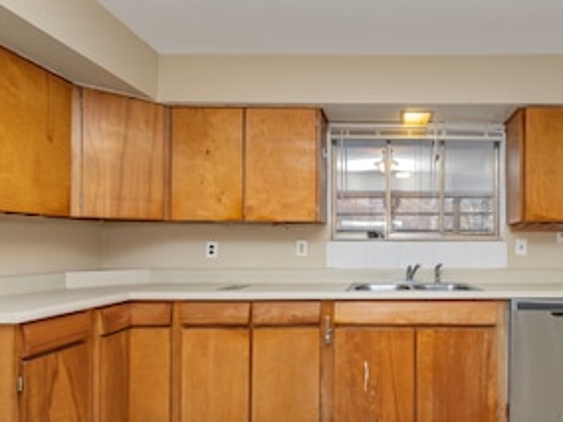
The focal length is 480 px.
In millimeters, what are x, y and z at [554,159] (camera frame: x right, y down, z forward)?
(1771, -327, 2873)

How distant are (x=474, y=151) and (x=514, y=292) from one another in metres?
1.23

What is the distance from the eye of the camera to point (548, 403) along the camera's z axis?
248 centimetres

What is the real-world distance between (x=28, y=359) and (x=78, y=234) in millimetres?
1373

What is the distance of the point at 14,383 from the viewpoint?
213cm

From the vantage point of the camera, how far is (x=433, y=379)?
2653 millimetres

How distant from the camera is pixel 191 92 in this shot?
3.30 meters

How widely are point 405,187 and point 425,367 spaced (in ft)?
4.47

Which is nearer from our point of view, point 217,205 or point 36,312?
point 36,312

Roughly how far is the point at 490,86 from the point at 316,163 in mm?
1217

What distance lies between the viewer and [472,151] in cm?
343

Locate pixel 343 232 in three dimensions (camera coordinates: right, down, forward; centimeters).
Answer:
(49, 18, 348)

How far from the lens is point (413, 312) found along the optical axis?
2.72 metres

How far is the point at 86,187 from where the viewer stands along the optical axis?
3071 millimetres

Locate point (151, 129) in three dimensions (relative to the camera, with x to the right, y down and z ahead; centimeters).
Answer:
(-77, -48, 330)

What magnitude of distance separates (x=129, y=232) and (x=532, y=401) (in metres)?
2.94

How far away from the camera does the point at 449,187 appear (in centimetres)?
341

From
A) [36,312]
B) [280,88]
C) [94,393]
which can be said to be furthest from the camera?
[280,88]

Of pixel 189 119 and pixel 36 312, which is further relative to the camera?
pixel 189 119

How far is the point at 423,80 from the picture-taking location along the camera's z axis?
305cm

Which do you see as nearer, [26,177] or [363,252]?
[26,177]

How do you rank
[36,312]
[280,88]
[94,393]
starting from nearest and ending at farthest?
[36,312] → [94,393] → [280,88]

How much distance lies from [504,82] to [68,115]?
2608mm
